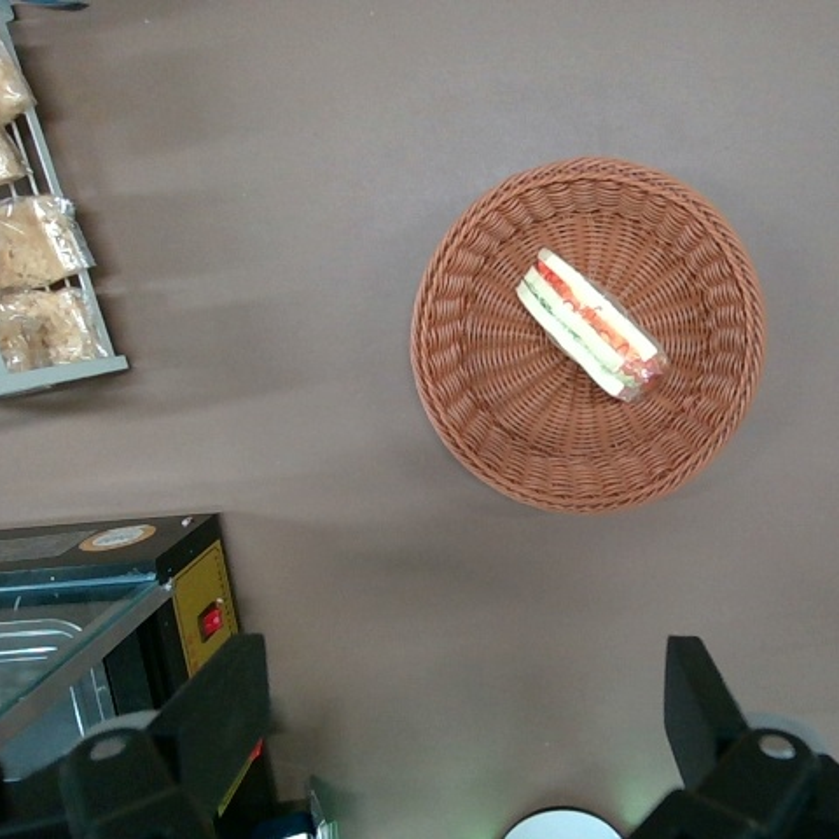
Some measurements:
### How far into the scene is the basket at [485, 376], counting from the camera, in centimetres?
60.9

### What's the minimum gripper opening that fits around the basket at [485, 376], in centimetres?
29.0

